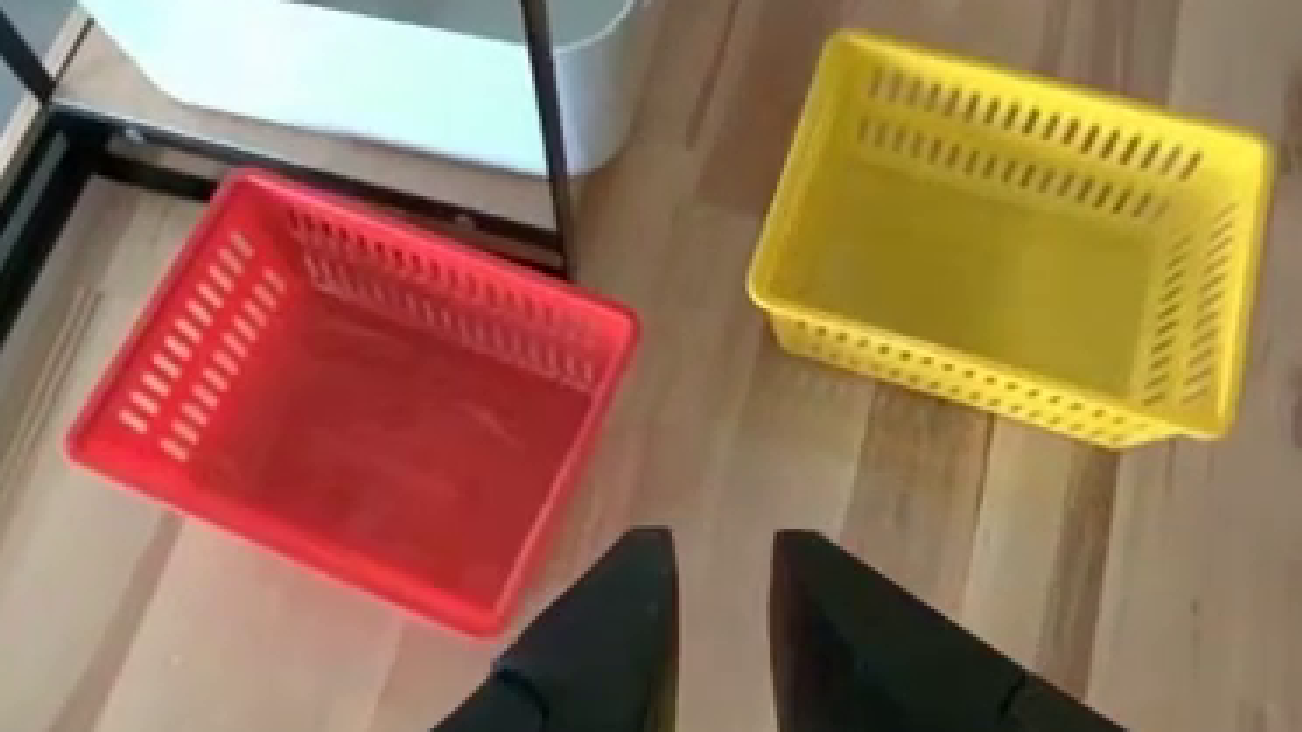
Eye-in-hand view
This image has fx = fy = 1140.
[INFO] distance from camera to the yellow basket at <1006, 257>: 17 in
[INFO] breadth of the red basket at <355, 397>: 6 in
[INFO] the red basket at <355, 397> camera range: 16 in
